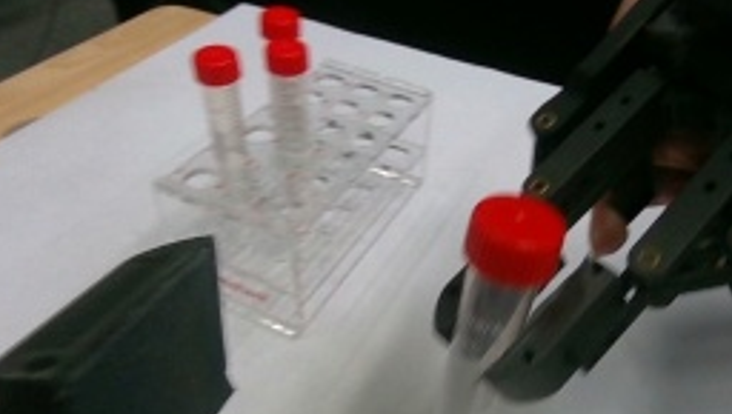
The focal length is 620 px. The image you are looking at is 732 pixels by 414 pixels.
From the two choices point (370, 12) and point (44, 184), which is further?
point (370, 12)

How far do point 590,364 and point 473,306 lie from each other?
0.129ft

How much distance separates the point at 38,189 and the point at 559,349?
1.246ft

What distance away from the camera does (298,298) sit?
311 mm

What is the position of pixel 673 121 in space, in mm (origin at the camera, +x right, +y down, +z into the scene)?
(91, -26, 177)

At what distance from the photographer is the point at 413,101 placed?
1.258ft

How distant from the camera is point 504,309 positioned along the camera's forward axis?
0.13 meters

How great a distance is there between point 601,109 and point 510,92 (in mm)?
375

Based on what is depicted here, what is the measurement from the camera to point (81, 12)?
6.791ft

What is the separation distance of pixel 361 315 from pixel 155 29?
0.43 meters

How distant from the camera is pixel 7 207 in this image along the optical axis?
0.41 metres

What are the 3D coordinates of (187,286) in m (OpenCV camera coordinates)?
(-0.024, 0.011, 0.088)

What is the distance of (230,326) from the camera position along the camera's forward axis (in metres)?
0.34

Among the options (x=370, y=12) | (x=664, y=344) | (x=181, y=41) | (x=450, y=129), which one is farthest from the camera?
(x=370, y=12)

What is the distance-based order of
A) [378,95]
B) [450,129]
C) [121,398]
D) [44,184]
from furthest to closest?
[450,129] > [44,184] > [378,95] > [121,398]

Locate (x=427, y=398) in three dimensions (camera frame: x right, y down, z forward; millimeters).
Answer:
(31, 95, 300)

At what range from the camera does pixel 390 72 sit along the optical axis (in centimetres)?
56.1

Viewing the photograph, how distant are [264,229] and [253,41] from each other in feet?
1.13

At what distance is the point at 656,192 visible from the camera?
198mm

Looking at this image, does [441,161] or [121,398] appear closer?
[121,398]

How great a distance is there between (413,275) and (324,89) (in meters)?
0.13

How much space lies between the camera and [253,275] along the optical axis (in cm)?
33.8

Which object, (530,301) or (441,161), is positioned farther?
(441,161)
